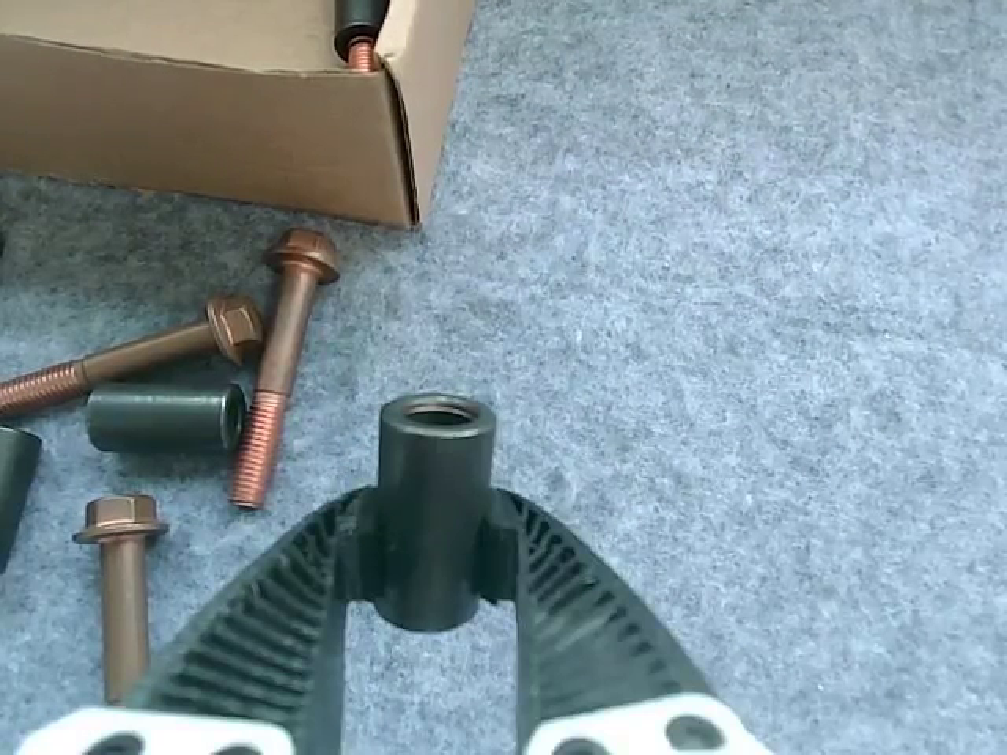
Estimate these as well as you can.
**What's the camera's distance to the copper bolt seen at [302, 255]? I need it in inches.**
7.5 inches

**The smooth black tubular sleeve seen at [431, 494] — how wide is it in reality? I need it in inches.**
0.7 inches

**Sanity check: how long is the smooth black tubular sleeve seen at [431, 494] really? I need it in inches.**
1.5 inches

